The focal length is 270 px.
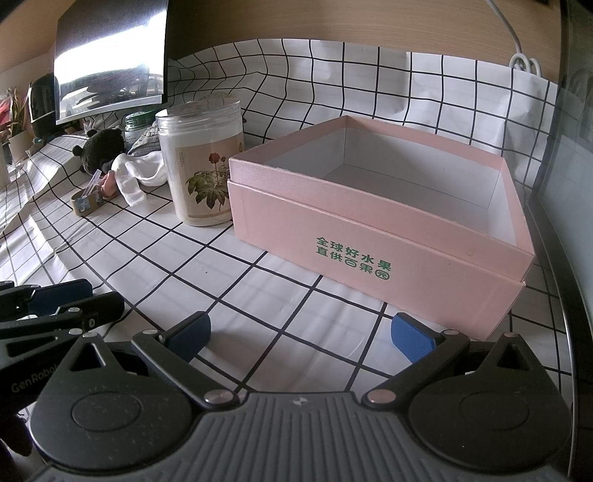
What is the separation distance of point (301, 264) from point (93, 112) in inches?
27.43

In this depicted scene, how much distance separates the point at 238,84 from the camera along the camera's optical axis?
15.41 inches

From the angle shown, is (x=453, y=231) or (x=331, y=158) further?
(x=331, y=158)

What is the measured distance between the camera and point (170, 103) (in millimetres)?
472

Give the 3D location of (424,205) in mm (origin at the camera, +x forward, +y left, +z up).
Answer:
(262, -133, 49)

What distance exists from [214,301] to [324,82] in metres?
0.321

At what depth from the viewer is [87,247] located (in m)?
0.219

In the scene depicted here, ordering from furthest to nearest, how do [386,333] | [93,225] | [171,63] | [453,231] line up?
[171,63]
[93,225]
[386,333]
[453,231]

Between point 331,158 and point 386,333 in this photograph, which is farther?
point 331,158

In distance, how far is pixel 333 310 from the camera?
0.549 feet

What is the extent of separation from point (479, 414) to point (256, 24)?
0.524 meters

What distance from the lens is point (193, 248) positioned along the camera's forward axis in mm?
215

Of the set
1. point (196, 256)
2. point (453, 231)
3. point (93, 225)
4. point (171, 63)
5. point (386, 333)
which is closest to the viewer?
point (453, 231)

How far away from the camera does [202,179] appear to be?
209mm

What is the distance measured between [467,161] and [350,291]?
0.203 metres

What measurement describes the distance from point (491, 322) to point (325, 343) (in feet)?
0.318

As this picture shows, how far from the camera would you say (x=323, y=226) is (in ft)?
0.535

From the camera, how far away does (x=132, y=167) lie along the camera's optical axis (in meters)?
0.283

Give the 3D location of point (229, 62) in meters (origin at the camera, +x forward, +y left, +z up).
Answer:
(0.385, 0.109, 0.325)

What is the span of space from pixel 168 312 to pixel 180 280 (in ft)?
0.093

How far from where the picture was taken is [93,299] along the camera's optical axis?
0.132 metres

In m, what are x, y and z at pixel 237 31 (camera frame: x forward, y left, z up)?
(0.366, 0.099, 0.388)

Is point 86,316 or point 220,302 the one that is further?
point 220,302
